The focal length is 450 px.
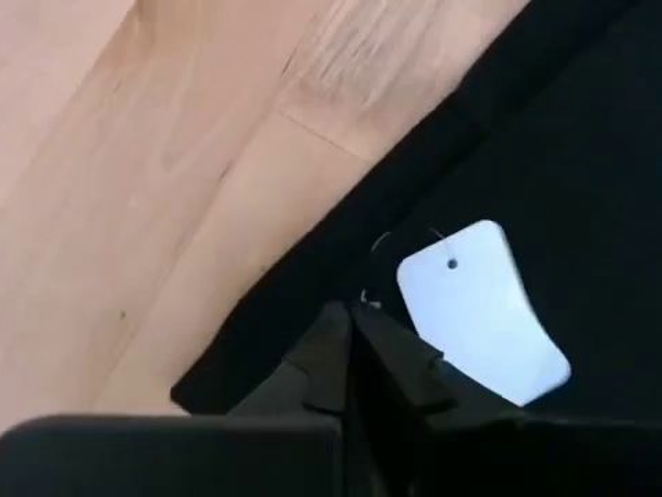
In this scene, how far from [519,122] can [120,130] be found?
12.2 cm

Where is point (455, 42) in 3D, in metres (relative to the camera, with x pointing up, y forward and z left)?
(0.066, 0.145, -0.040)

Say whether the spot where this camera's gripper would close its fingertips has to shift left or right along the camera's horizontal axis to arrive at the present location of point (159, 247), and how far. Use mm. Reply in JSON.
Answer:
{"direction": "left", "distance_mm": 54}

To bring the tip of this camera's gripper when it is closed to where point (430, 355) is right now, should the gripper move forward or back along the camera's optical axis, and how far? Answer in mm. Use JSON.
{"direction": "back", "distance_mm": 33}

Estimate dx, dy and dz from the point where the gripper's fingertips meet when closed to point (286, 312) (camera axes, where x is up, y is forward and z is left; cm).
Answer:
(0.2, 2.0, 1.7)

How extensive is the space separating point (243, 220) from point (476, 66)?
3.49 inches

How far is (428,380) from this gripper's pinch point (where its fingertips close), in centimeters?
4.3

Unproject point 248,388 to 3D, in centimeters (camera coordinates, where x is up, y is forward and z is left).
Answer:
(-4.0, 12.6, 2.4)

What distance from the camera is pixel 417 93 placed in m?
0.14

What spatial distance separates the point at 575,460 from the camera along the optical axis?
36mm

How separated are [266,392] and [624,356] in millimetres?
129

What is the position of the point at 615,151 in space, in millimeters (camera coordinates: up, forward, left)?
(31, 147, -91)

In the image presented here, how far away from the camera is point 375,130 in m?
0.14

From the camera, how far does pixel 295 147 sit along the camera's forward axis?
0.441 feet

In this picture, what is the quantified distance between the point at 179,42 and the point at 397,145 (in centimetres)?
7.2

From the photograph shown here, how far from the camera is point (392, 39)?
14.2 centimetres

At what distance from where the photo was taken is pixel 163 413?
125 mm

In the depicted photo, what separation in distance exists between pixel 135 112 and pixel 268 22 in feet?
0.16

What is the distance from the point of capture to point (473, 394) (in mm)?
64

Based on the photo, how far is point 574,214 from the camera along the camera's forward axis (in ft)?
0.47

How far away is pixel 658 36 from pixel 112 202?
181 millimetres

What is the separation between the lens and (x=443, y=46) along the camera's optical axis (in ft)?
0.47
